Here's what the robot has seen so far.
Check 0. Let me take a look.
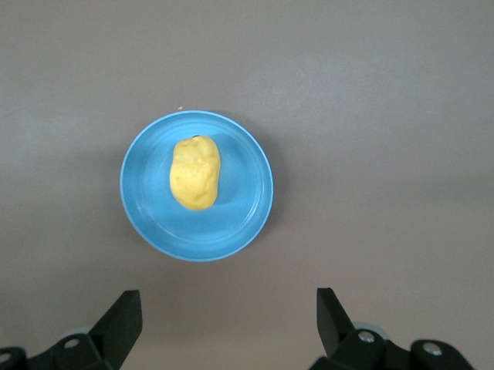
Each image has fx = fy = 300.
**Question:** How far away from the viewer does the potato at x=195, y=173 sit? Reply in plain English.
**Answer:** It's about 35.4 cm away.

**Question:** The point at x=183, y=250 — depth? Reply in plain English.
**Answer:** Around 40.8 cm.

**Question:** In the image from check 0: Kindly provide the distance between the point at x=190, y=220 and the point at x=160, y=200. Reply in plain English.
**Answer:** My estimate is 4.9 cm.

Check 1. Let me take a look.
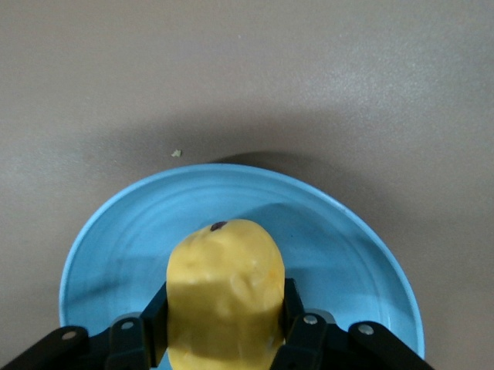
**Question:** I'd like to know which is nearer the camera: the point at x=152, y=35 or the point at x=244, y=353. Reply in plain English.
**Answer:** Should be the point at x=244, y=353.

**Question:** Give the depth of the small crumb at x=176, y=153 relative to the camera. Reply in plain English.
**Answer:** The depth is 16.9 cm.

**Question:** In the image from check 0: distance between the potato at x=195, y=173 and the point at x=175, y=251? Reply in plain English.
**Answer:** Approximately 12.3 cm.

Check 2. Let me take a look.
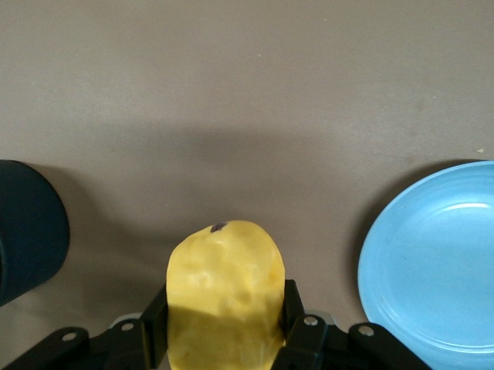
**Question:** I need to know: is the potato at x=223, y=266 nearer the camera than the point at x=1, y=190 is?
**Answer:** Yes

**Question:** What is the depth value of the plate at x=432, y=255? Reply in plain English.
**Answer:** Somewhere near 26.4 cm.

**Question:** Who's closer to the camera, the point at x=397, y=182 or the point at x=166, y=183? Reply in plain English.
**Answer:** The point at x=397, y=182 is closest.

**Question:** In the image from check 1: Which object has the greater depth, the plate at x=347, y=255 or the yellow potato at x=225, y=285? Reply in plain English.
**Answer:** The plate is the more distant one.

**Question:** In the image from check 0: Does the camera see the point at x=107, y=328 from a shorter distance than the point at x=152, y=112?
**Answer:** Yes

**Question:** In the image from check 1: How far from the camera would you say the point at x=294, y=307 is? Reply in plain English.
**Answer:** 12.8 cm or so.

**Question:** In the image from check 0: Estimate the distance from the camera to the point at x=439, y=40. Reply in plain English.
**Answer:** Its depth is about 35.7 cm.

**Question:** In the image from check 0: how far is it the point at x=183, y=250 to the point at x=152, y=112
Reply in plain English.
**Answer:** Roughly 19.0 cm.

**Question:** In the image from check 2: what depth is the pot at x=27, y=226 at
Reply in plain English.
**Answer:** Close to 29.4 cm.

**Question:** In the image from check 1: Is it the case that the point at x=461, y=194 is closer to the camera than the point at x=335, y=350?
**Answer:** No

